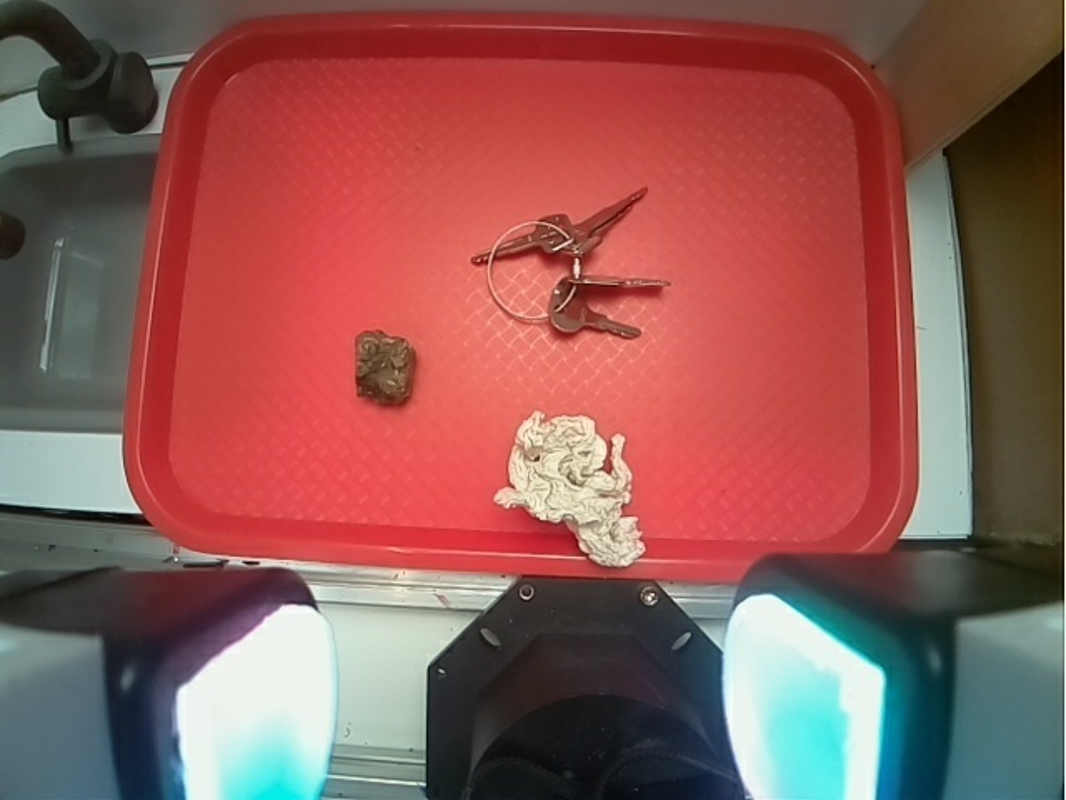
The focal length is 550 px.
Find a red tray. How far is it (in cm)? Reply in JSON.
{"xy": [250, 500], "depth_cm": 29.4}
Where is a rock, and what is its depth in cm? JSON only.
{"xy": [385, 369], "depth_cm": 28.6}
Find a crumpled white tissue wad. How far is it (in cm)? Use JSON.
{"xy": [573, 484], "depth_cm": 26.0}
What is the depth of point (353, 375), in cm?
29.9
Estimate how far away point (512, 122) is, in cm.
30.8
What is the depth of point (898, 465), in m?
0.277
